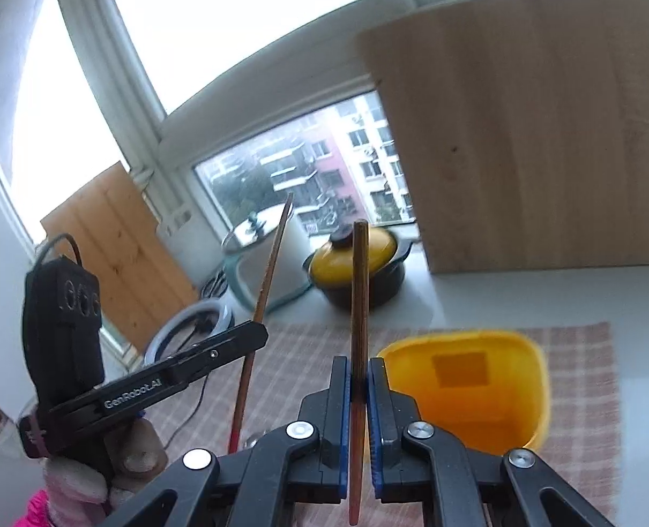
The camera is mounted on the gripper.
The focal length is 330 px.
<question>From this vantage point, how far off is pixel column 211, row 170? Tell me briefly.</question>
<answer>84.8 cm.</answer>
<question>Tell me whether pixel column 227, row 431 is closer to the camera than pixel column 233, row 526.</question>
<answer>no</answer>
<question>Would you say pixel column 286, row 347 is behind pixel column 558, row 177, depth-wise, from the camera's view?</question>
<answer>yes</answer>
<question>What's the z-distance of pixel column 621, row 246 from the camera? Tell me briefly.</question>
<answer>Its depth is about 34.3 cm.</answer>
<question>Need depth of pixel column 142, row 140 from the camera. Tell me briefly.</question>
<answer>76.5 cm.</answer>
